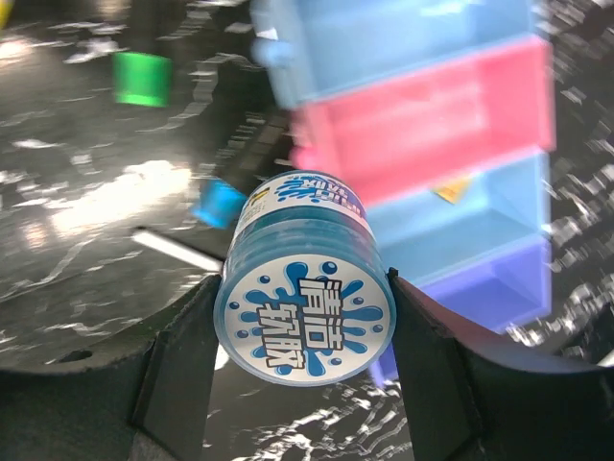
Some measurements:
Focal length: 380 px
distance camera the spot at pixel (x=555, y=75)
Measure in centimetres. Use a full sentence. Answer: The distance between the lens and the spot at pixel (x=555, y=75) is 34.0 cm.
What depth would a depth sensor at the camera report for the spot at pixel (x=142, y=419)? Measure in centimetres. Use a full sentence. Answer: Along the camera's viewing axis, the spot at pixel (x=142, y=419) is 7.3 cm out.
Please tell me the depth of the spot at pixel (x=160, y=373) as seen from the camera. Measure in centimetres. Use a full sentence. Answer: Along the camera's viewing axis, the spot at pixel (x=160, y=373) is 8.2 cm out.
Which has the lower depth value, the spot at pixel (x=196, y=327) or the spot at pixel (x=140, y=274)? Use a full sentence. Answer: The spot at pixel (x=196, y=327) and the spot at pixel (x=140, y=274) differ in depth, and the closer of them is the spot at pixel (x=196, y=327).
